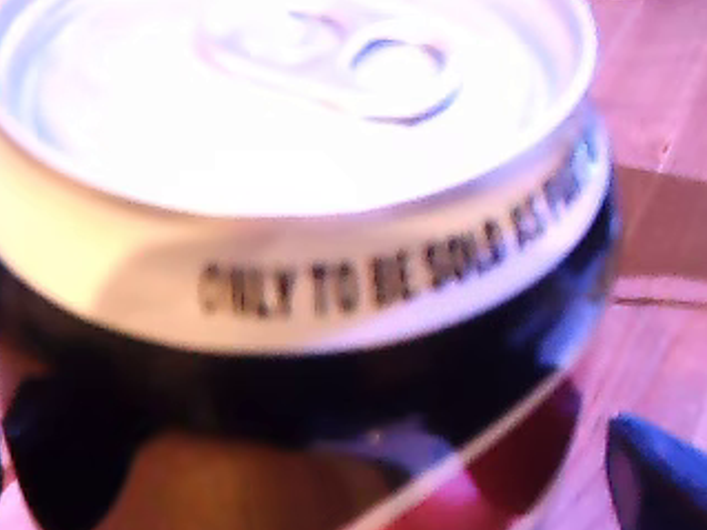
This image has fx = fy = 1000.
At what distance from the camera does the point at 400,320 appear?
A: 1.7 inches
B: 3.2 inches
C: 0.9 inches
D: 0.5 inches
B
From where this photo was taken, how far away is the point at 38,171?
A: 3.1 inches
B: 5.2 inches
A
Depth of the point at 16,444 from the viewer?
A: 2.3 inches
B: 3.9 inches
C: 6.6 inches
B
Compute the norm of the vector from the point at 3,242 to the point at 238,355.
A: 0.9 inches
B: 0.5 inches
A
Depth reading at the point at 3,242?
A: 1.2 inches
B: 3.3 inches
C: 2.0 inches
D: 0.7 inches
B
